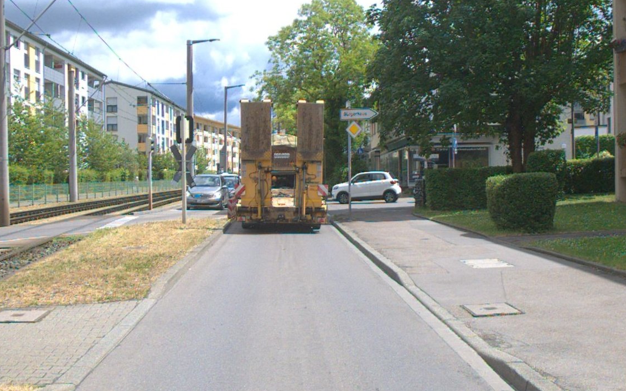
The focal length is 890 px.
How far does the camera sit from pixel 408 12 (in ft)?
102

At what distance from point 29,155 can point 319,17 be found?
2031cm

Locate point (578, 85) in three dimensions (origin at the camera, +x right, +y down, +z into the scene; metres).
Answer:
(9.20, -3.62, 31.18)

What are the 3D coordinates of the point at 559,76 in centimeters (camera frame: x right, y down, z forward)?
(827, -380, 3008)

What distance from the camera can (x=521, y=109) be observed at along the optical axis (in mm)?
33046

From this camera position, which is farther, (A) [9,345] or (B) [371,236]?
(B) [371,236]

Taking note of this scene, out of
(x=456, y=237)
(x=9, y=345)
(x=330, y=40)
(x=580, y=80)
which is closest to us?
(x=9, y=345)

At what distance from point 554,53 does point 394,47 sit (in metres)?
5.86

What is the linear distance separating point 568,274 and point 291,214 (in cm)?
1271

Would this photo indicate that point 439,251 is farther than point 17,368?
Yes

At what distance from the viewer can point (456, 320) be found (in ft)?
31.3

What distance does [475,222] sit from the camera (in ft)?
74.5

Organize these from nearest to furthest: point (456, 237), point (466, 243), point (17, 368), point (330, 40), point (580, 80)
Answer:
point (17, 368) < point (466, 243) < point (456, 237) < point (580, 80) < point (330, 40)

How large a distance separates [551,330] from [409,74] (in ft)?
91.0

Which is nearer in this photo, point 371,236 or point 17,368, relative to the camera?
point 17,368

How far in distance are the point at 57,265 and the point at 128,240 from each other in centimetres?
522

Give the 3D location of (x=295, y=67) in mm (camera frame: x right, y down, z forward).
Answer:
(-1191, -8363, 61138)

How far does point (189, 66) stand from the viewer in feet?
185

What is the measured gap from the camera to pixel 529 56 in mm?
31478

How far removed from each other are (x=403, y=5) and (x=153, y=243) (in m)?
16.6

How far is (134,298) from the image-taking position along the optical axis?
432 inches

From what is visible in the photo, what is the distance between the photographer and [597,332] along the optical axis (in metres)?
8.33

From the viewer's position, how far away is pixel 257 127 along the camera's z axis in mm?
24010
